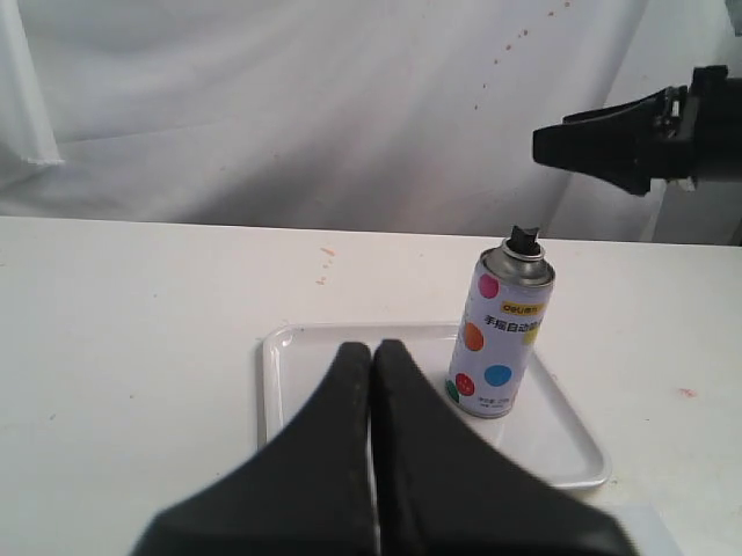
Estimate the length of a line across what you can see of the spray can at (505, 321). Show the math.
Physical span ≈ 5.9 cm
Opposite edges: (463, 310), (537, 330)
Apparent span = √((537 - 463)² + (330 - 310)²) = 77 px
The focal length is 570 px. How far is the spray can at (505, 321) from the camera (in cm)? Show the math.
Depth = focal length × physical span / apparent span = 570 × 5.9 / 77 = 43.7 cm
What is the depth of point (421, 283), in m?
0.663
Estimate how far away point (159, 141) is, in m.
0.791
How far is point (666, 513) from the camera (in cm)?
42.4
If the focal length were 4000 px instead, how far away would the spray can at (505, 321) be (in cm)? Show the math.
Depth = focal length × physical span / apparent span = 4000 × 5.9 / 77 = 306.5 cm
